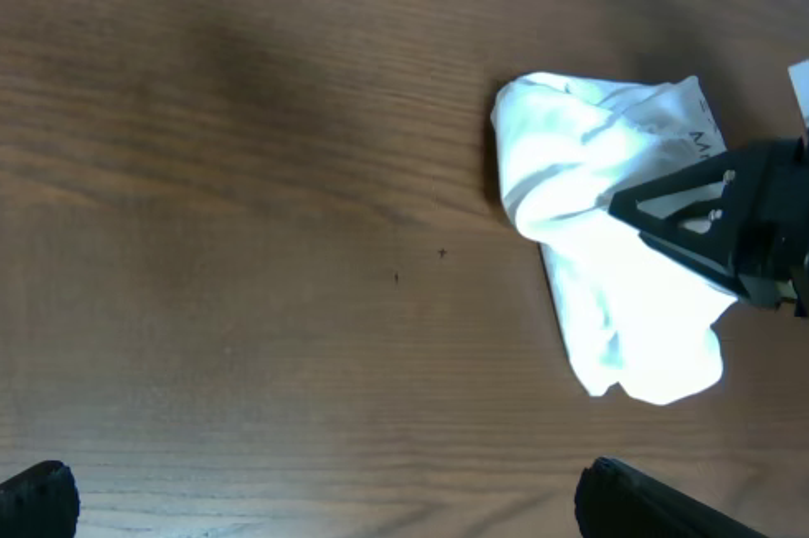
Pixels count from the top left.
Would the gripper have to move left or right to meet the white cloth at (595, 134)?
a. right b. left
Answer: a
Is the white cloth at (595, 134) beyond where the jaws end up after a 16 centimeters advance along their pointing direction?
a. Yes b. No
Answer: a
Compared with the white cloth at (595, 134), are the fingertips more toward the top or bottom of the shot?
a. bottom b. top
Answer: a
